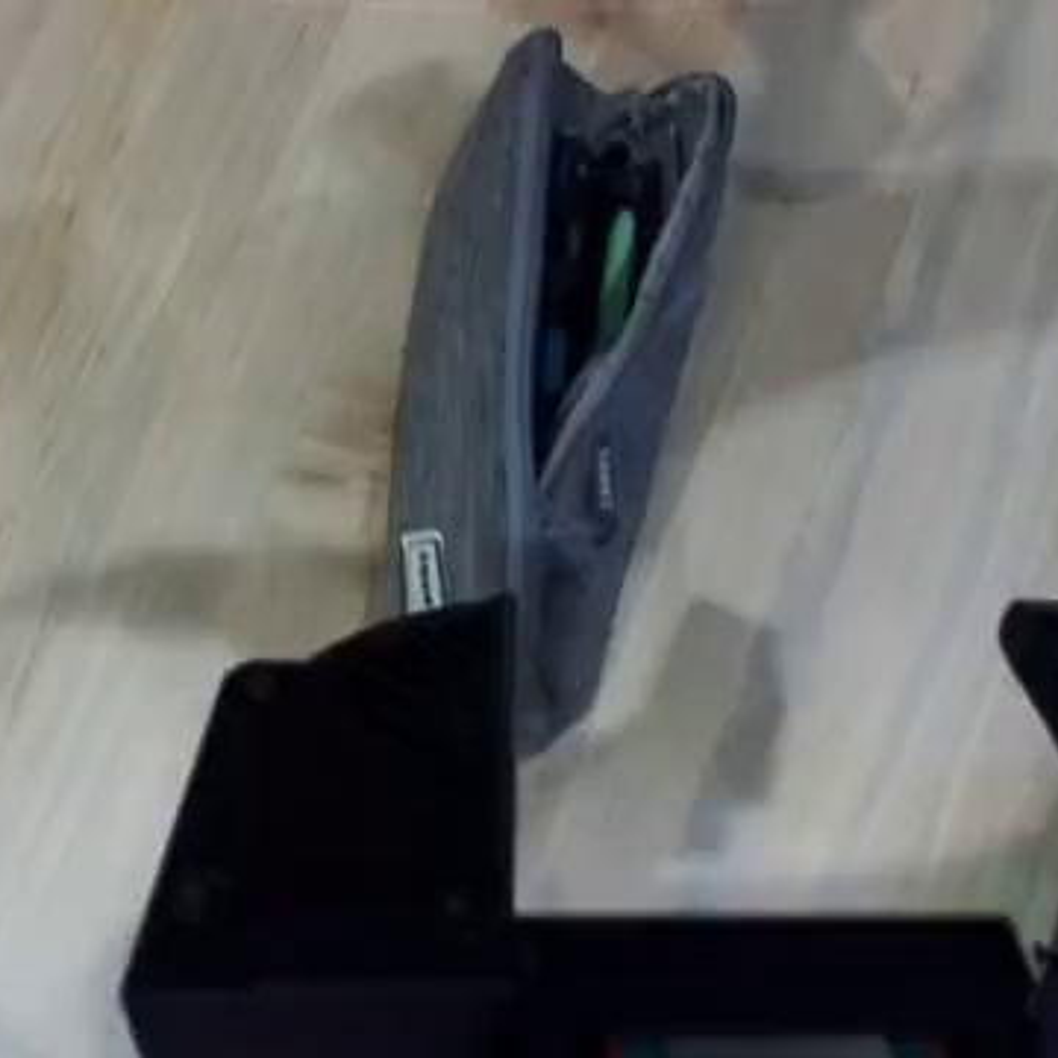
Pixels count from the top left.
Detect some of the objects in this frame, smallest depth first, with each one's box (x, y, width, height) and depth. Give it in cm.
gray pencil case: [379, 29, 356, 726], 35.6 cm
green pen: [597, 209, 41, 141], 36.2 cm

